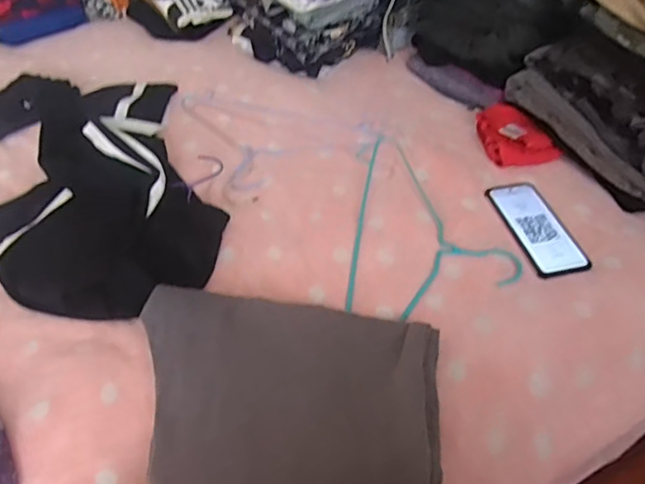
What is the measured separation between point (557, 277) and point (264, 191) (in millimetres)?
430

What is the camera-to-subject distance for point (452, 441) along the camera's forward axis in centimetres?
61.3

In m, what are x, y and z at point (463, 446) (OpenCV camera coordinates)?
(0.155, 0.226, 0.614)

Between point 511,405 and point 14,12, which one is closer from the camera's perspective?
point 511,405

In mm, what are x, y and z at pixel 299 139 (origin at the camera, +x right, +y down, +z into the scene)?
(-41, -177, 935)

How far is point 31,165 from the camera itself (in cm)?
88.5

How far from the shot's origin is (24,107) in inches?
39.25

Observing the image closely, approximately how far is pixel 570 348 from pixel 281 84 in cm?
68.0

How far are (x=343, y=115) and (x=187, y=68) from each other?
0.370 m

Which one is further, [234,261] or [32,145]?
[32,145]

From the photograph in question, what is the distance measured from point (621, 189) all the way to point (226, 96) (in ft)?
2.226

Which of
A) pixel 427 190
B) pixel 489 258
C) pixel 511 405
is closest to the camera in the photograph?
pixel 511 405

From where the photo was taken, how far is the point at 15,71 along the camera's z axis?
1.094 metres

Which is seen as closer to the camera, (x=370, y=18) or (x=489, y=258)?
(x=489, y=258)

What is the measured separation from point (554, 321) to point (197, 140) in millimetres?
617

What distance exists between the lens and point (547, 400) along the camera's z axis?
2.161ft

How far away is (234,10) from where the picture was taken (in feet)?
3.934

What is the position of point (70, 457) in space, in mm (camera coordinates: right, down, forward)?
(-266, 227, 554)

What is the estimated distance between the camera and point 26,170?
0.879 meters

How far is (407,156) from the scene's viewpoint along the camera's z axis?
86.6cm

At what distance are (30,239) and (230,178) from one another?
30.8 centimetres

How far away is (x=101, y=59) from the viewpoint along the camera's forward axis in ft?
3.690

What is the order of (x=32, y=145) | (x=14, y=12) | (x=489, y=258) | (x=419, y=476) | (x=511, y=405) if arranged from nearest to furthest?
1. (x=419, y=476)
2. (x=511, y=405)
3. (x=489, y=258)
4. (x=32, y=145)
5. (x=14, y=12)
